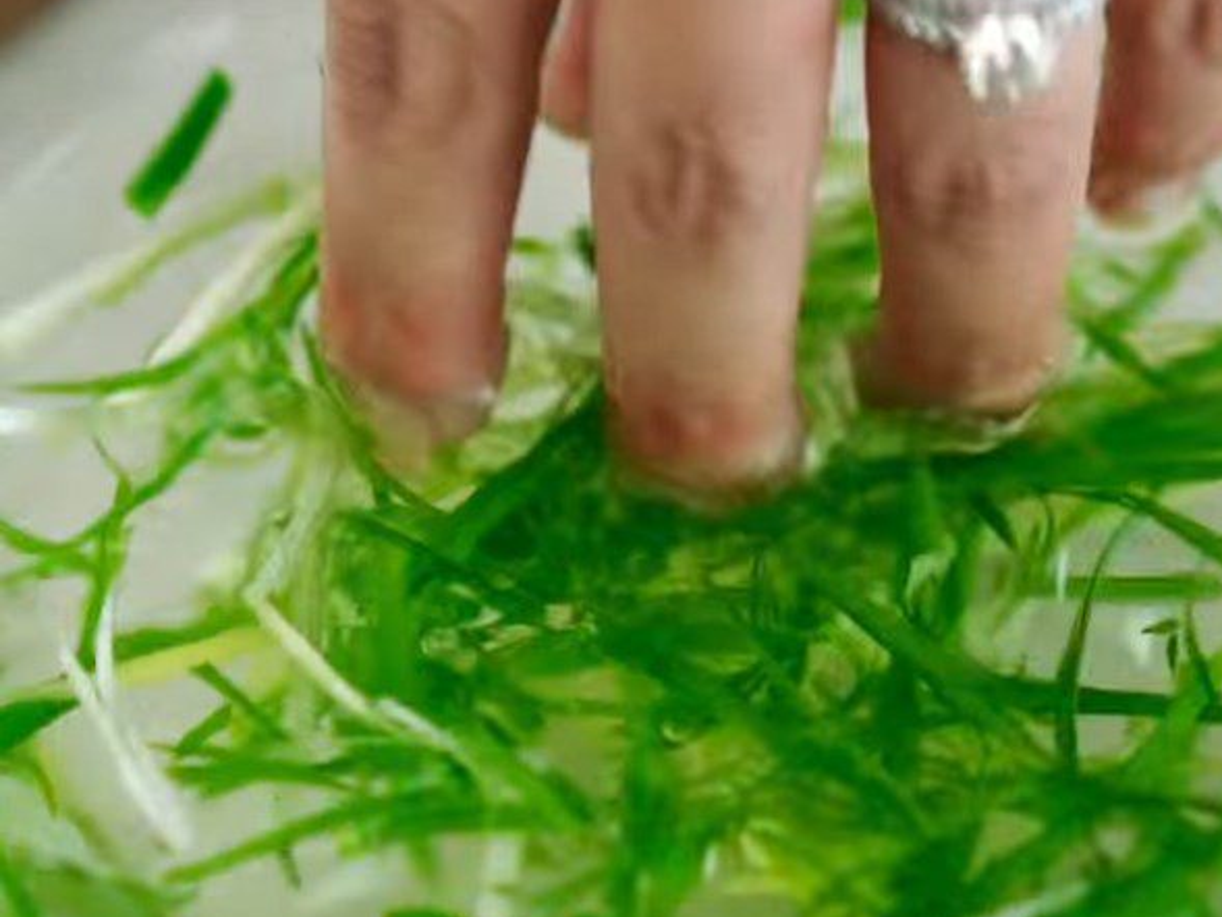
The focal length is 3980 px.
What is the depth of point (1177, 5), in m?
0.33
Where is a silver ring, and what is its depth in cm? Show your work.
Location: (992, 15)
Opposite edges: (870, 9), (1102, 19)
Apparent size = sqrt((1102 - 870)^2 + (19 - 9)^2) = 232 px
Actual size: about 1.8 cm
Depth = focal length * actual size / apparent size = 3980 * 1.8 / 232 = 30.9 cm
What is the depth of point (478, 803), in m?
0.31
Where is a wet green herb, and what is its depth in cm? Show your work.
Location: (179, 148)
Opposite edges: (135, 212), (227, 75)
Apparent size = sqrt((227 - 135)^2 + (212 - 75)^2) = 165 px
Actual size: about 1.6 cm
Depth = focal length * actual size / apparent size = 3980 * 1.6 / 165 = 38.6 cm
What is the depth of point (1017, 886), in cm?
30.3
